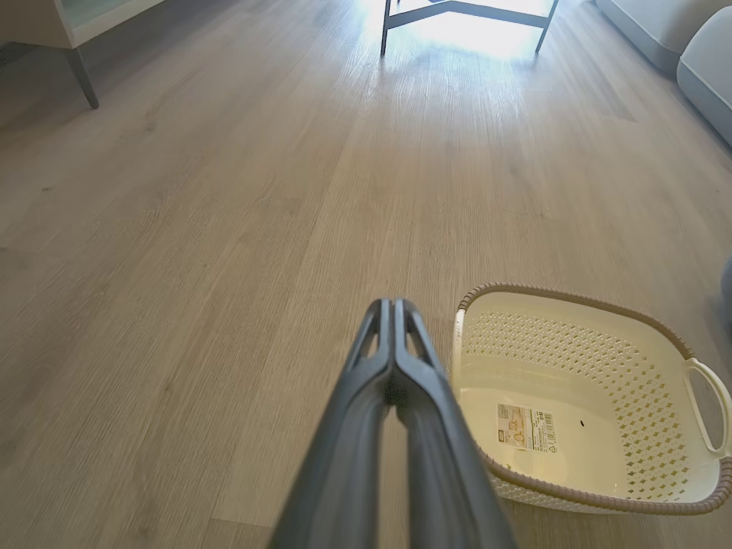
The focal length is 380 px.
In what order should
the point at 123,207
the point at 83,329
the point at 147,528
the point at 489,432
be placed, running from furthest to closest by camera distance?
the point at 123,207
the point at 83,329
the point at 489,432
the point at 147,528

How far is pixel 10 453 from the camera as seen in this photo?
0.465 m

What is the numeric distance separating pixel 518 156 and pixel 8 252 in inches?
42.19

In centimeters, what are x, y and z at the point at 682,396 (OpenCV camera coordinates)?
(37.2, 14.5, 39.9)

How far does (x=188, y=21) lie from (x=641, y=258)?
1605 mm

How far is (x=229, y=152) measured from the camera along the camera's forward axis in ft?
2.844

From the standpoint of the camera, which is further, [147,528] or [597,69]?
[597,69]

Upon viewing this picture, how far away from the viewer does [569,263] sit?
2.308 ft

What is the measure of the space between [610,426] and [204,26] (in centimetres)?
164.1

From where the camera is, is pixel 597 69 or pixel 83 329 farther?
pixel 597 69

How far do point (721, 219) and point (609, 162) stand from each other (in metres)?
0.307

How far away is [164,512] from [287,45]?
1.334m

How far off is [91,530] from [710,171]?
1.516m

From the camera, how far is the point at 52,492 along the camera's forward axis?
17.33 inches

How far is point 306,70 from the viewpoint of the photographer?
1.155 m

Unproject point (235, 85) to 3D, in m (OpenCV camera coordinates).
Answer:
(-0.367, -0.531, 1.060)

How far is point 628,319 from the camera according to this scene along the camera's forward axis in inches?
17.44

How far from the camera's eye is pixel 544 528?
1.394ft

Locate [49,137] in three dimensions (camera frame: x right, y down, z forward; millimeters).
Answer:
(-707, -307, 867)

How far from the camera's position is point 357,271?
665mm

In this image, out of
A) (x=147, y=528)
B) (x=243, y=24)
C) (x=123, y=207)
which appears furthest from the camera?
(x=243, y=24)

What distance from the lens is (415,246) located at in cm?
71.1

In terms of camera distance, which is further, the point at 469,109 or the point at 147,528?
the point at 469,109
